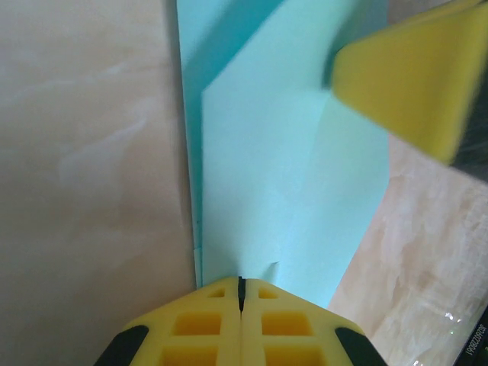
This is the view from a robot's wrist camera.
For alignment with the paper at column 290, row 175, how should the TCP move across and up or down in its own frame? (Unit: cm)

right: 1.6 cm and up: 3.2 cm

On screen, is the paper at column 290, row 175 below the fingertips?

no

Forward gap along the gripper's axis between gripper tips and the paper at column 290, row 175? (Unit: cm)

~2.0 cm

